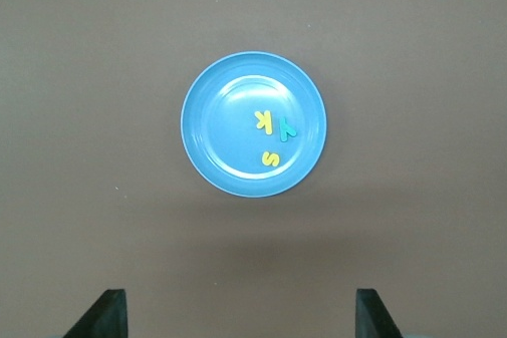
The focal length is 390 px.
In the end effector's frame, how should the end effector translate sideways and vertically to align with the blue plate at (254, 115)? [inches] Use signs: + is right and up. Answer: [-0.3, 3.0]
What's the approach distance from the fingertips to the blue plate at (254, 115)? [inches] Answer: 15.1
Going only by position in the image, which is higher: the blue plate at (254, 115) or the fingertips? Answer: the blue plate at (254, 115)
